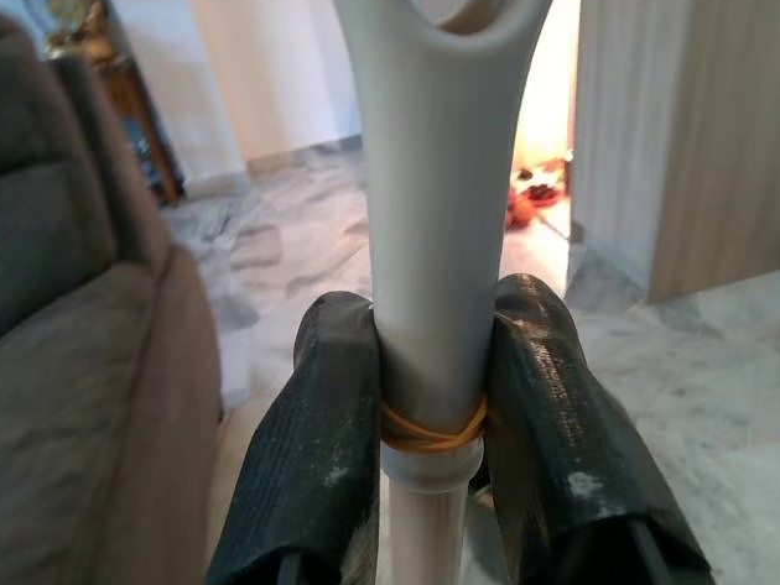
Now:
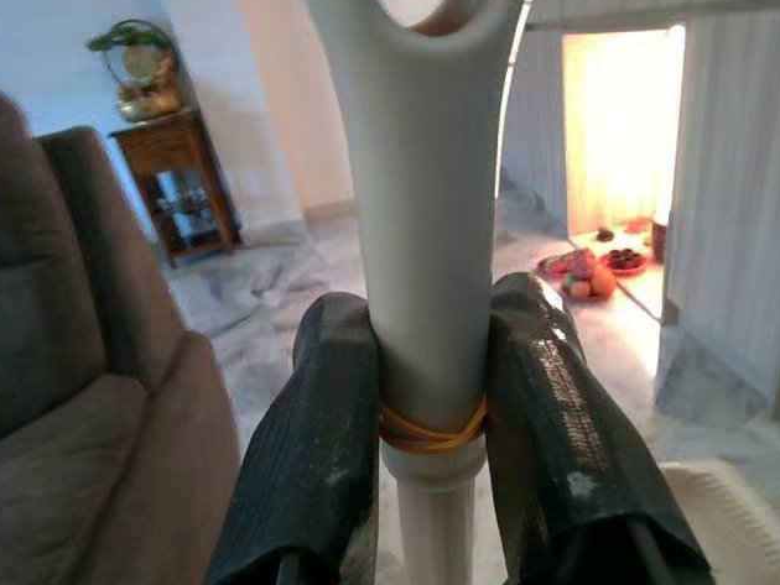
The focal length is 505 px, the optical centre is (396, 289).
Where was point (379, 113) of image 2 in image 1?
moved
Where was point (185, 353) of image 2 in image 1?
[175, 258]
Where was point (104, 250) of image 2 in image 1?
[108, 161]
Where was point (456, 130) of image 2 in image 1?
moved
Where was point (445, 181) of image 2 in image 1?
moved
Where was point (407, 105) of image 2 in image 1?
moved
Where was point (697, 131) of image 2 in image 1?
[593, 75]
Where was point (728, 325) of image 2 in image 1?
[617, 234]
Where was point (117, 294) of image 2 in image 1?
[121, 199]
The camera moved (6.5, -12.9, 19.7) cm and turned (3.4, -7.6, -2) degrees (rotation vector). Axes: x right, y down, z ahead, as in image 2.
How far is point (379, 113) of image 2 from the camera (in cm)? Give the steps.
Match in image 1: it moved, so can't triangulate
Depth by eye ≈ 6.4 cm
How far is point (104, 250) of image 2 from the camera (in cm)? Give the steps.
Match in image 1: (108, 161)
Lens distortion: small
Without the rotation = (108, 161) rotated by (-3.4, 7.6, 2) degrees = (198, 191)
Parallax in x = 198 - 104 = 94 px
Pixels from centre = 198 - 396 = -198 px
Depth = (focal length · move right - pixels from centre · move ahead) / parallax = (505 · 6.5 - (-198) · 19.7) / 94 = (3282.5 - (-3900.6)) / 94 = 7183.1 / 94 = 76.4 cm
